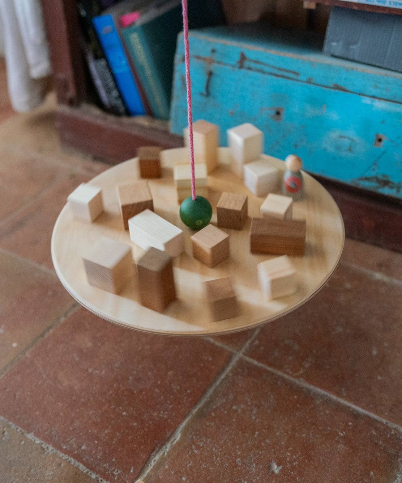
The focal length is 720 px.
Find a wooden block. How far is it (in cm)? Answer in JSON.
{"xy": [156, 280], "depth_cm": 79.4}
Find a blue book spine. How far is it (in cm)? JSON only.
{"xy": [118, 63], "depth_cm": 139.2}
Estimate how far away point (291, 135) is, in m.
1.213
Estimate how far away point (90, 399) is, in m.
1.039
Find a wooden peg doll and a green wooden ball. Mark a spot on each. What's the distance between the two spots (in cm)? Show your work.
Wooden peg doll: at (293, 178), depth ≈ 93.8 cm
Green wooden ball: at (196, 212), depth ≈ 88.3 cm
Offset in the image plane ≈ 13.5 cm
Depth offset = 93.8 − 88.3 = 5.5 cm
Distance = √(offset in the image plane² + depth offset²) = √(13.5² + 5.5²) = 14.6 cm
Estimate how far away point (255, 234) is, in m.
0.859
